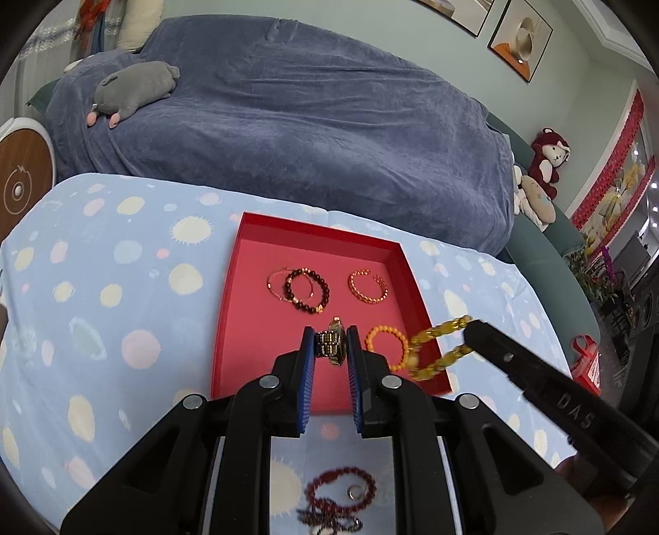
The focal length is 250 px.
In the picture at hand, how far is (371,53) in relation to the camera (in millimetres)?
997

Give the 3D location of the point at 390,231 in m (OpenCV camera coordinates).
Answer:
(0.124, -0.074, 0.506)

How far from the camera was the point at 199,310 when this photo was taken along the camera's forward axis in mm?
259

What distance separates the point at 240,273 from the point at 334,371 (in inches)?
6.62

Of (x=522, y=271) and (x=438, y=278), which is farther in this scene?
(x=522, y=271)

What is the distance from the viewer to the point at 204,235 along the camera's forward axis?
1.100ft

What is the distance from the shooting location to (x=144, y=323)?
0.220 meters

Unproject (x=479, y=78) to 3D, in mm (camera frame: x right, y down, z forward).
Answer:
(1069, -1353, 1190)

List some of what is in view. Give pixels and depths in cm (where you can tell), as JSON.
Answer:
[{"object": "dark garnet bead bracelet", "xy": [306, 289]}, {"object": "orange bead bracelet", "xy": [387, 347]}, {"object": "gold metal-link wristwatch", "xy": [333, 343], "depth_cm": 12.0}, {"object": "open twisted gold bangle", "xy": [369, 286]}, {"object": "tray", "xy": [243, 329], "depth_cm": 26.3}, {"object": "small ring", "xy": [352, 494]}]

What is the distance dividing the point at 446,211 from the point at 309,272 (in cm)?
84.9

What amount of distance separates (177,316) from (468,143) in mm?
1519

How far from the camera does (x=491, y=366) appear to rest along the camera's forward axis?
13.42 inches

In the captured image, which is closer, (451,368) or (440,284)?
(451,368)

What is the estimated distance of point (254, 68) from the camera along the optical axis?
0.876 metres

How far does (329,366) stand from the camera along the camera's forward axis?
0.267 meters

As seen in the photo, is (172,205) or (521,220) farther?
(521,220)

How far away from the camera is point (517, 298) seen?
1.705 ft

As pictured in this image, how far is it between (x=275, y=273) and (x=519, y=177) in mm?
1977
